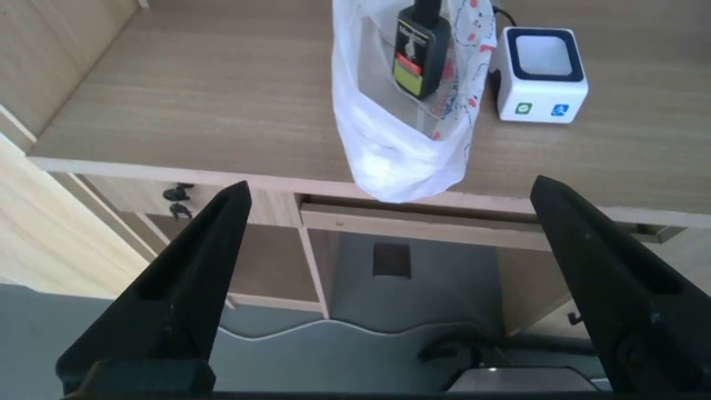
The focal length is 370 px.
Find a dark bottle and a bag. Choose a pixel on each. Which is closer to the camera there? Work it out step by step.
Dark bottle: pixel (423, 27), depth ≈ 41.6 cm
Bag: pixel (406, 135), depth ≈ 31.9 cm
Depths: 31.9 < 41.6
Closer to the camera: bag
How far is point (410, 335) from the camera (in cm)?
101.4
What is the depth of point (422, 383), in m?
0.949
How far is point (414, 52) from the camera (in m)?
0.446
